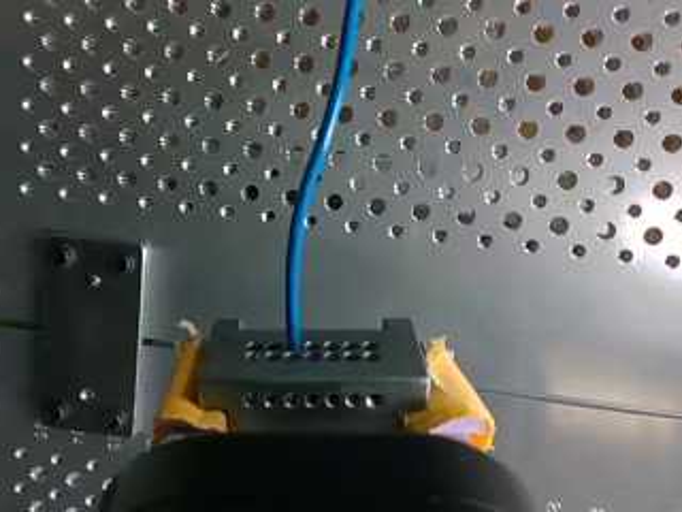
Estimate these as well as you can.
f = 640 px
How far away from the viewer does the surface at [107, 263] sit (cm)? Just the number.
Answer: 30.5
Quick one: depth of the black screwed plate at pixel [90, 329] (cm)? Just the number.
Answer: 31.2
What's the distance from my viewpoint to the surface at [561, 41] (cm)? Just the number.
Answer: 28.1
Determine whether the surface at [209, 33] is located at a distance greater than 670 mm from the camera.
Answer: no
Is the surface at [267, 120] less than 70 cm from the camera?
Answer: yes
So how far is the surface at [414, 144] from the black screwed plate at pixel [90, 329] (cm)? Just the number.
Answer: 18.0
